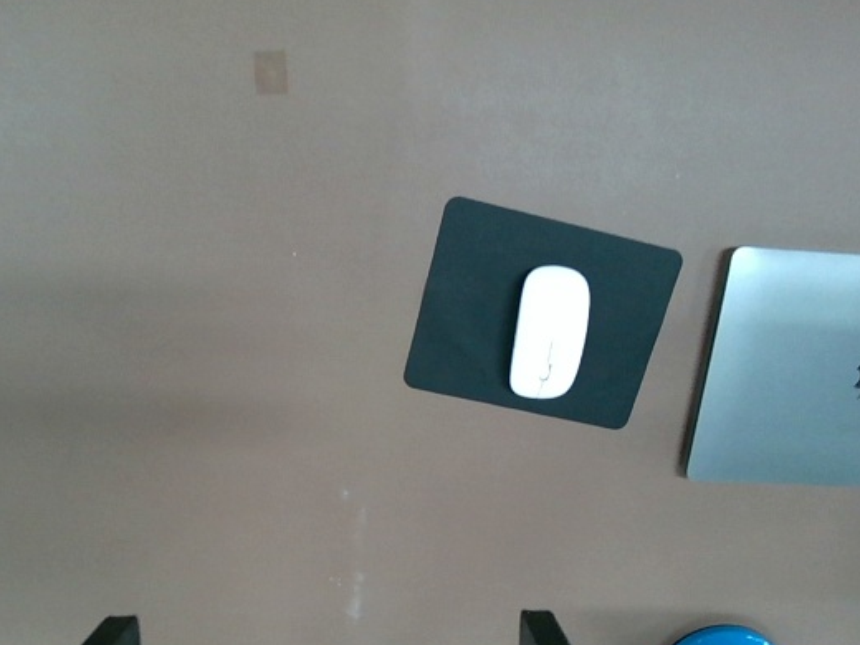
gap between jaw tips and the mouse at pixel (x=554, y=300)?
Approx. 41.1 cm
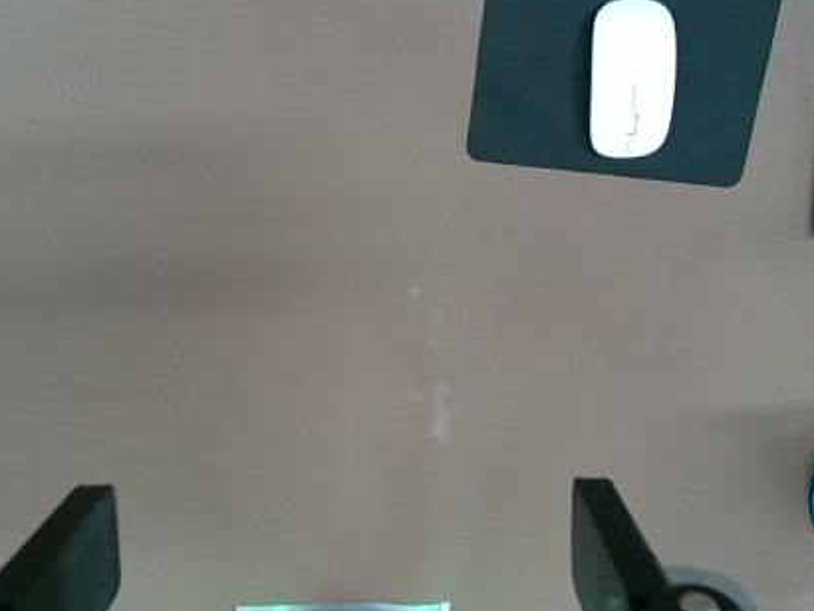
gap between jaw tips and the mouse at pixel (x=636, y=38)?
Approx. 44.1 cm
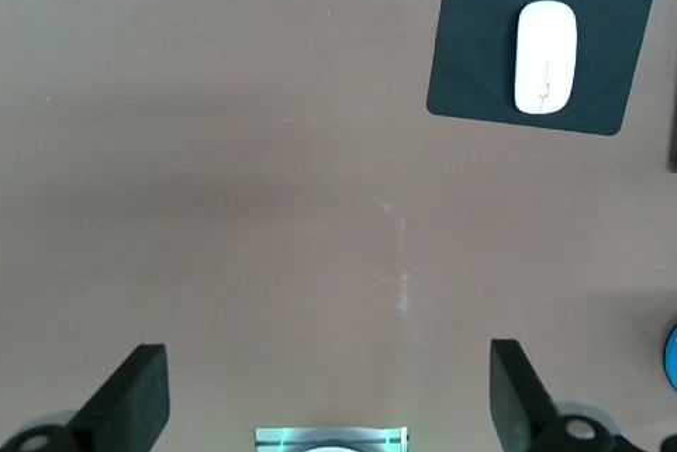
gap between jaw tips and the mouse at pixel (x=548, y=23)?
Approx. 44.7 cm
